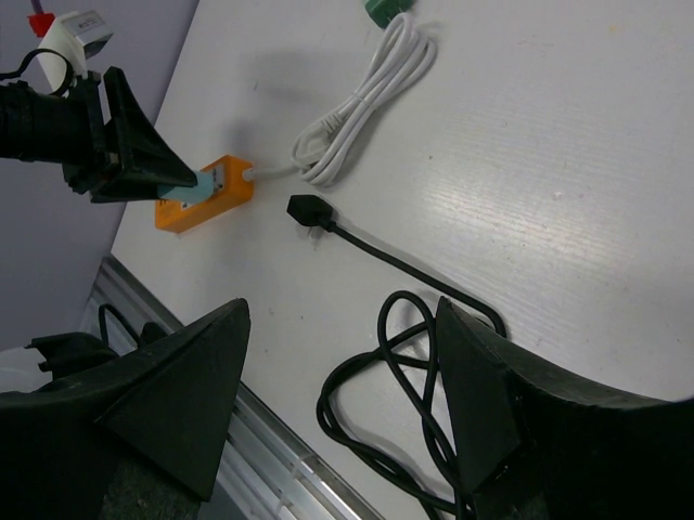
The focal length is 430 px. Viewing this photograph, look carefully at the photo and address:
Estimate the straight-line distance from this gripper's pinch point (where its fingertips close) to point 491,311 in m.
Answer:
0.19

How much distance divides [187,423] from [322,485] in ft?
1.05

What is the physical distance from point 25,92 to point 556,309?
1.425ft

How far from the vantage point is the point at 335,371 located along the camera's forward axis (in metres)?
0.37

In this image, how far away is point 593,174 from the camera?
284 millimetres

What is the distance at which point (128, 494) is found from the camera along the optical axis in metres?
0.07

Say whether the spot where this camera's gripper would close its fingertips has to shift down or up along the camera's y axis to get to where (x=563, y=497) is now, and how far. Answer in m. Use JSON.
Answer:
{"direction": "down", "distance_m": 0.016}

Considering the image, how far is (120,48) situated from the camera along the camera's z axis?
0.60 meters

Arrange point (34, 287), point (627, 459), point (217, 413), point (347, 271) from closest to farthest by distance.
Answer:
point (627, 459) < point (217, 413) < point (347, 271) < point (34, 287)

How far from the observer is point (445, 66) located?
367mm

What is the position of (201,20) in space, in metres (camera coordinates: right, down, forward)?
(-0.232, -0.358, 0.634)

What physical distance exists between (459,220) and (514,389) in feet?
0.89

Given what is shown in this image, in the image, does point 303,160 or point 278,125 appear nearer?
point 303,160

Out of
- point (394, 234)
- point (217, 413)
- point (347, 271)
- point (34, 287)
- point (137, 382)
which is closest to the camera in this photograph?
point (137, 382)

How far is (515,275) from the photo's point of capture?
0.30 metres

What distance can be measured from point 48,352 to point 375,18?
17.62 inches

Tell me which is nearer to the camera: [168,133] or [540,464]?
[540,464]

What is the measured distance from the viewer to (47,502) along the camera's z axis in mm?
59

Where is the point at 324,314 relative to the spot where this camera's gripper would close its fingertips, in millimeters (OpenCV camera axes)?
(-23, 35, 252)

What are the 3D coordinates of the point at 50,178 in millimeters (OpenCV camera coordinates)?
(-434, -113, 598)

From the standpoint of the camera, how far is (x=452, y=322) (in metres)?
0.12

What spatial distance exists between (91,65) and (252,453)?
559 millimetres

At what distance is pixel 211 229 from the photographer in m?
0.53

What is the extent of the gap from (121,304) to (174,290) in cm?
13.1

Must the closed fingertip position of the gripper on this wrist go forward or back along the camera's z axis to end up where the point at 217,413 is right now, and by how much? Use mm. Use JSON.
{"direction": "back", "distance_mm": 33}

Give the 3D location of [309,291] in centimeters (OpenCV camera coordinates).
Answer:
(-4.5, 3.3, 41.7)

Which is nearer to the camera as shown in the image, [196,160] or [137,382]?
[137,382]
